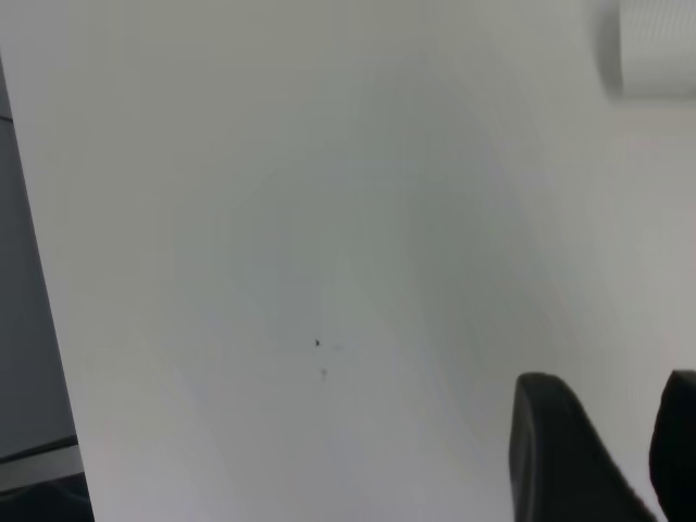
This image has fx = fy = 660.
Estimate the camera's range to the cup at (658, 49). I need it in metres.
about 0.391 metres
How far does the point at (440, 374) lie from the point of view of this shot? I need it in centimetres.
about 44.6 centimetres
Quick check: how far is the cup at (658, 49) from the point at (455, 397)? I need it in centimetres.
about 24.5 centimetres
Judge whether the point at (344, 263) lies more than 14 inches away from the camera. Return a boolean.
true
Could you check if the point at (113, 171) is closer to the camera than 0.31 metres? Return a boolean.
false
